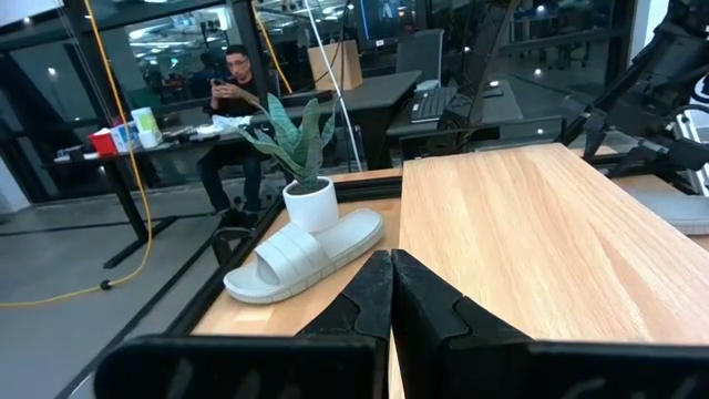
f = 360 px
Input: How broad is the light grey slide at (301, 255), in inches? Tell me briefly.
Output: It measures about 3.9 in.
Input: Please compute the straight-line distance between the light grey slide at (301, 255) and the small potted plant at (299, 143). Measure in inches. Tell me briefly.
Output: The distance is about 7.9 in.
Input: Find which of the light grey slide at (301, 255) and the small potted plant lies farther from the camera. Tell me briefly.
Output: Probably the small potted plant.
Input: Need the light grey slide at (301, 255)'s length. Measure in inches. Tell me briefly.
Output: About 10.0 in.
